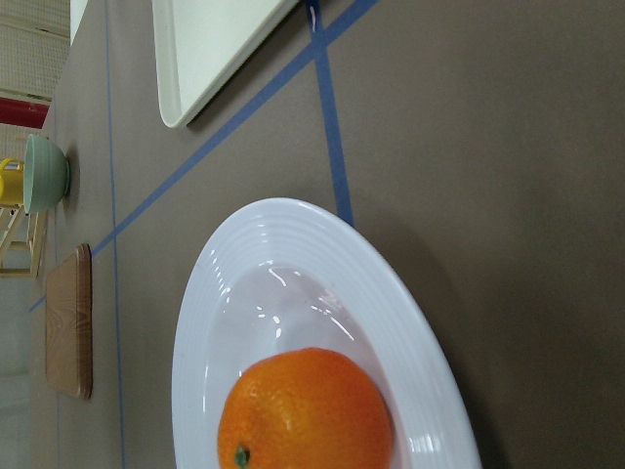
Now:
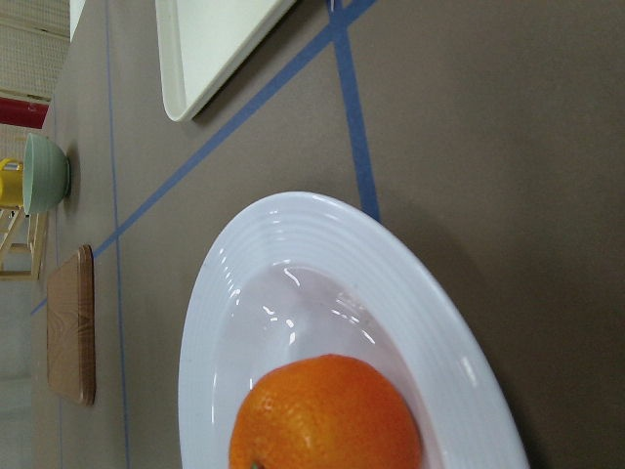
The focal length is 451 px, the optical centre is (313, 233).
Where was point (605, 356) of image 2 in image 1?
[537, 346]
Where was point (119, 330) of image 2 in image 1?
[116, 326]
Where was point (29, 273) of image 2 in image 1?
[28, 270]
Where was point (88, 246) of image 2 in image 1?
[86, 245]
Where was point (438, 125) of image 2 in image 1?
[403, 140]
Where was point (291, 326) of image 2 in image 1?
[277, 322]
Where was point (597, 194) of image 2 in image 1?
[531, 205]
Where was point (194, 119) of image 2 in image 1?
[189, 126]
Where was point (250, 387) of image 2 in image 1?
[238, 377]
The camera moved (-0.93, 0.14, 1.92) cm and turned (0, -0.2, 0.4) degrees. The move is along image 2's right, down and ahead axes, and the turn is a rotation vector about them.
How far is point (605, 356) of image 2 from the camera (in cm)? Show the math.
Same point in image 1: (537, 346)
Lens distortion: small
Without the rotation = (537, 346) rotated by (0, 0.2, -0.4) degrees = (540, 345)
Disparity in x = 540 − 605 = -65 px
Pixels from centre = 540 − 313 = 227 px
Depth = (focal length × move right − pixels from centre × move ahead) / disparity = (451 × (-0.93) − 227 × 1.92) / (-65) = (-419.43 − 435.84) / (-65) = -855.27 / (-65) = 13.2 cm
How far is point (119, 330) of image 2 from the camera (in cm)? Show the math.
Same point in image 1: (116, 326)
Lens distortion: small
Without the rotation = (116, 326) rotated by (0, 0.2, -0.4) degrees = (119, 327)
Disparity in y = 327 − 330 = -3 px, too small to triangulate
Depth ≈ 51.0 cm
